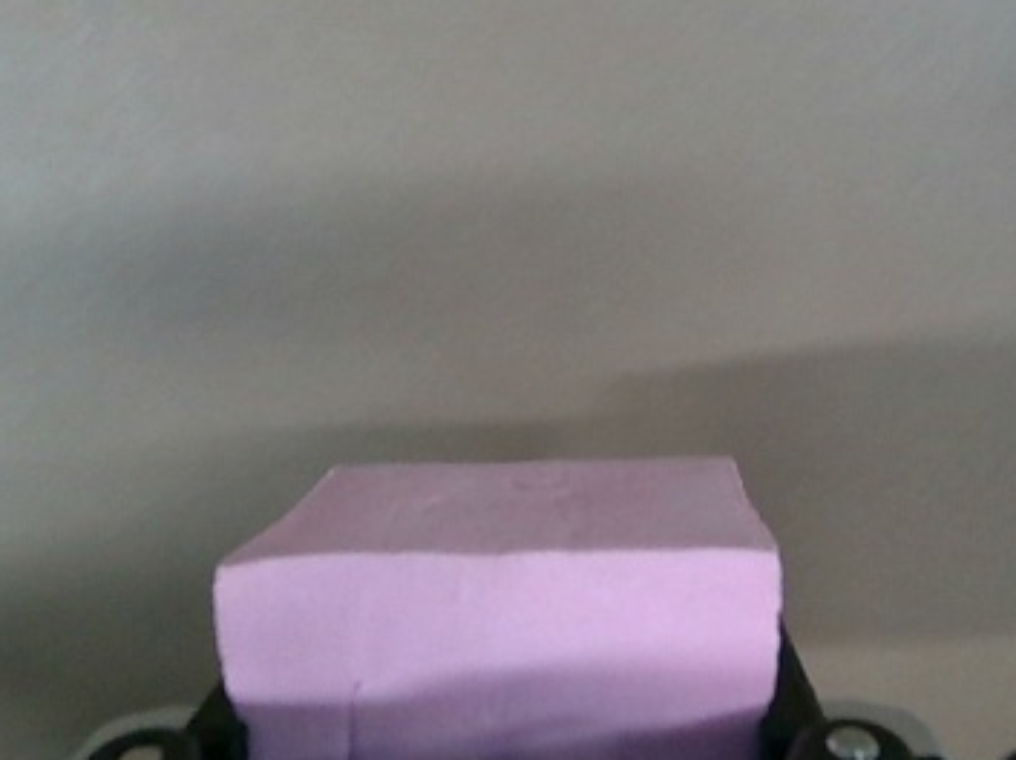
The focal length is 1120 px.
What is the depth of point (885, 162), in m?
0.226
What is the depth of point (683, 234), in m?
0.232
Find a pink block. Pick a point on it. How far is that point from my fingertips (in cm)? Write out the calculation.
Where the fingertips would meet: pixel (526, 631), depth ≈ 16.4 cm
Pink block: pixel (499, 669), depth ≈ 11.8 cm
Ahead = object depth - fingertip depth = 11.8 - 16.4 = -4.6 cm
Right of the fingertips ≈ 0.0 cm
Down from the fingertips ≈ -1.3 cm
Straight-line distance = √(ahead² + right² + down²) = √((-4.6)² + 0.0² + (-1.3)²) = 4.8 cm
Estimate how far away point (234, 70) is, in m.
0.237
